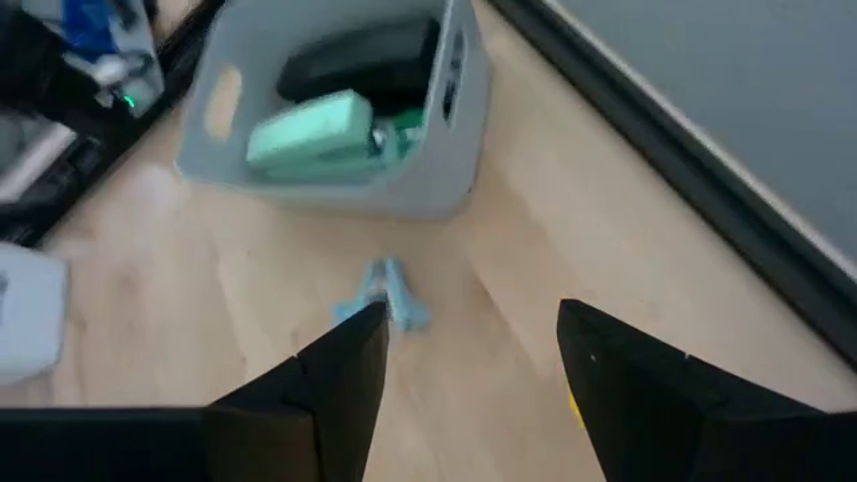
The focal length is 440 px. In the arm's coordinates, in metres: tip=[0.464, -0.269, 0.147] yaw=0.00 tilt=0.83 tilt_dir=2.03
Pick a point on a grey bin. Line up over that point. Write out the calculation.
Grey bin: at (441, 174)
Going straight down, the gripper lands at: (565, 365)
Error right in the picture ≈ -0.050 m
Error up in the picture ≈ 0.102 m
Picture right, in the arm's axes = (cos(yaw), sin(yaw)) = (cos(0.00), sin(0.00)) = (1.000, 0.000)
Picture up, in the arm's axes = (-sin(yaw), cos(yaw)) = (0.000, 1.000)
Move = error right × picture right + error up × picture up = -0.050 × (1.000, 0.000) + 0.102 × (0.000, 1.000) = (-0.050, 0.102) m
Goal = tip + move = (0.464, -0.269) + (-0.050, 0.102) = (0.414, -0.167) m
Distance to move = √((-0.050)² + 0.102²) = 0.114 m
Lined up to begin with (within 0.02 m)? 0.114 ≥ 0.02, so no
